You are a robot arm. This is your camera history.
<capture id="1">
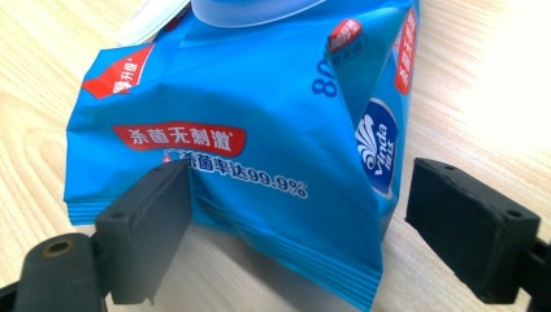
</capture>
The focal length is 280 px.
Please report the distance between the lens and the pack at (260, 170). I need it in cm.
7.6

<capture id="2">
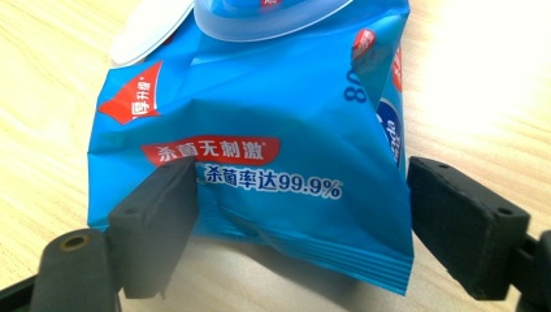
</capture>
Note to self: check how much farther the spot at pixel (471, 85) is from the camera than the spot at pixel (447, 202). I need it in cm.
9.6

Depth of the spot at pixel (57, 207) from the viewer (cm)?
12.8

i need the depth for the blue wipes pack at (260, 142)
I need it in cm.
7.0

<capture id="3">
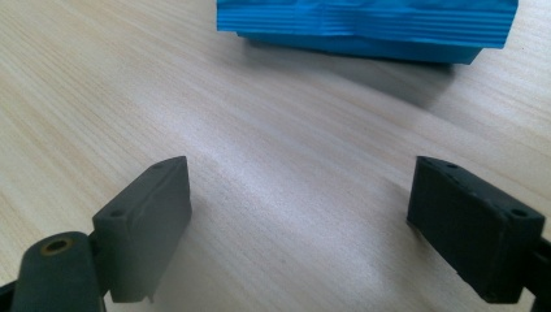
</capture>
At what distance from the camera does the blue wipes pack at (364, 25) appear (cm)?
11.3

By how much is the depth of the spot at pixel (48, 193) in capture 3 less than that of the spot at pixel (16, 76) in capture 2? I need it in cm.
5.9

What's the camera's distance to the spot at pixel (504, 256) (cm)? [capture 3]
5.9

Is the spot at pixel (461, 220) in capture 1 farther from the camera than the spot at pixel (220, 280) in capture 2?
no

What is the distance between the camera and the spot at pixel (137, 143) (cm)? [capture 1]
9.0

